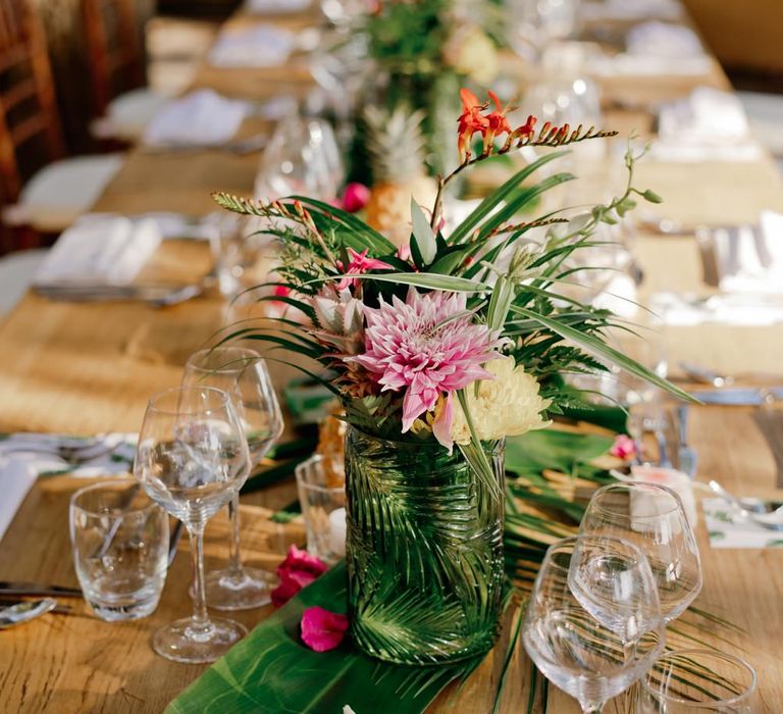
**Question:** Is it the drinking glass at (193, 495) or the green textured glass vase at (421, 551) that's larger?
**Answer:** drinking glass

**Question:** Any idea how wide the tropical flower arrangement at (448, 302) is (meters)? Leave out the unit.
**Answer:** 0.34

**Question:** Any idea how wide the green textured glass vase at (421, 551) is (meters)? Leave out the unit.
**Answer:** 0.12

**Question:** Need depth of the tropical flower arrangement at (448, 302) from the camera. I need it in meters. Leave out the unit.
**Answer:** 1.34

